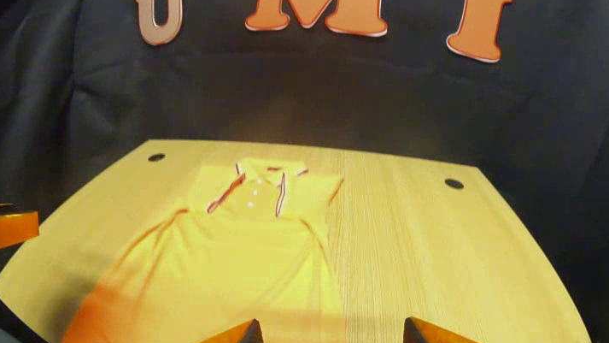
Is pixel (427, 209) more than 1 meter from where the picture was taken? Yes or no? no
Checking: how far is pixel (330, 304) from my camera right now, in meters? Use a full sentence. Pixel (330, 304) lies at roughly 0.303 meters from the camera.
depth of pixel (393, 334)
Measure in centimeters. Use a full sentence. The depth of pixel (393, 334) is 25.5 centimeters.
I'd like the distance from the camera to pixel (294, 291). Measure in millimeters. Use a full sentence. In this image, the depth of pixel (294, 291) is roughly 321 millimeters.
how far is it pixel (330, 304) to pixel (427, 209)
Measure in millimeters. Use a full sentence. The 3D distance between pixel (330, 304) and pixel (427, 209) comes to 326 millimeters.
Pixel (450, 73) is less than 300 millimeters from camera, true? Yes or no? no
